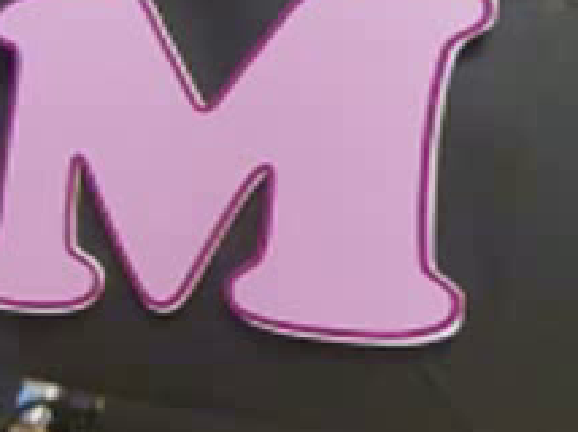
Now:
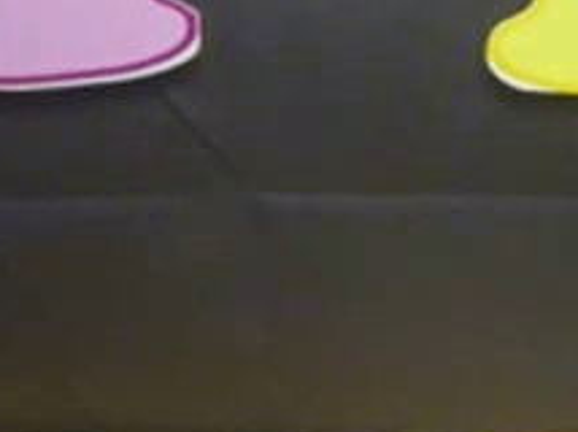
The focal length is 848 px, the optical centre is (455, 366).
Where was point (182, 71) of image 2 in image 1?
[440, 345]
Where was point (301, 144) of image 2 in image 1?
[532, 411]
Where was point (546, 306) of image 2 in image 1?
out of view
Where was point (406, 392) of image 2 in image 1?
out of view
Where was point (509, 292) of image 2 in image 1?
out of view
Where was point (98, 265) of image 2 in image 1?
out of view
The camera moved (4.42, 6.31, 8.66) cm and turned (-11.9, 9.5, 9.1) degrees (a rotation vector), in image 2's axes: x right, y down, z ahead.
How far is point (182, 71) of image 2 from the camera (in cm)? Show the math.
Same point in image 1: (440, 345)
Lens distortion: too large to triangulate
Depth by eye ≈ 44.2 cm
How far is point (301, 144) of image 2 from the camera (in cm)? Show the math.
Same point in image 1: (532, 411)
Lens distortion: too large to triangulate
Depth by eye ≈ 47.5 cm
